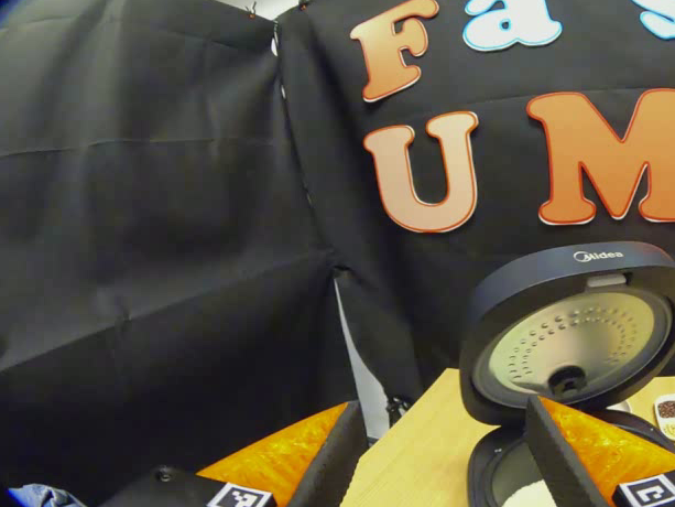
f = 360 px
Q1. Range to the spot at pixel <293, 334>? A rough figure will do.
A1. Maybe 976 mm.

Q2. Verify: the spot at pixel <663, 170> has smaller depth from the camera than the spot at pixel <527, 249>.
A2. Yes

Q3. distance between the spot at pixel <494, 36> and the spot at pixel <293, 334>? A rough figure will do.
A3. Estimated: 1006 mm.

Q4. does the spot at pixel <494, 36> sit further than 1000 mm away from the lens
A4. No

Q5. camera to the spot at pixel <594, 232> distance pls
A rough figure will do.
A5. Close to 548 mm.

